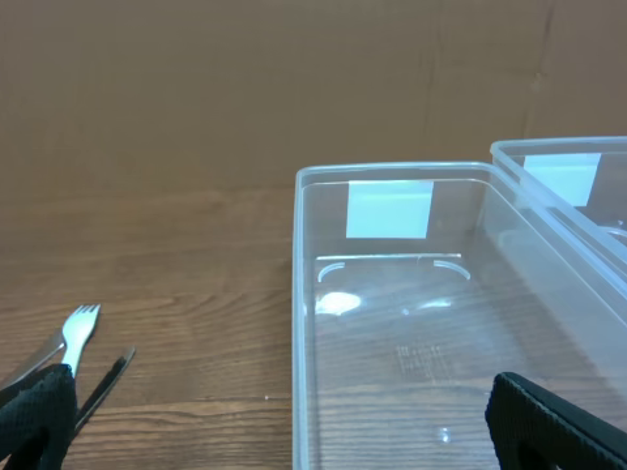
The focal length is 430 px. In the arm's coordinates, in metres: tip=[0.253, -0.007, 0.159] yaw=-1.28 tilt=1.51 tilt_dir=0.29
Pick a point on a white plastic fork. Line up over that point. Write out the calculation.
White plastic fork: at (79, 327)
Where the gripper would land: below the image
Error right in the image ≈ -0.180 m
Error up in the image ≈ 0.207 m
Image right, in the arm's axes = (cos(yaw), sin(yaw)) = (cos(-1.28), sin(-1.28)) = (0.287, -0.958)
Image up, in the arm's axes = (-sin(yaw), cos(yaw)) = (0.958, 0.287)
Move = error right × image right + error up × image up = -0.180 × (0.287, -0.958) + 0.207 × (0.958, 0.287) = (0.147, 0.232) m
Goal = tip + move = (0.253, -0.007) + (0.147, 0.232) = (0.400, 0.225) m
Distance to move = √(0.147² + 0.232²) = 0.275 m
Already lined up (within 0.02 m)? 0.275 ≥ 0.02, so no
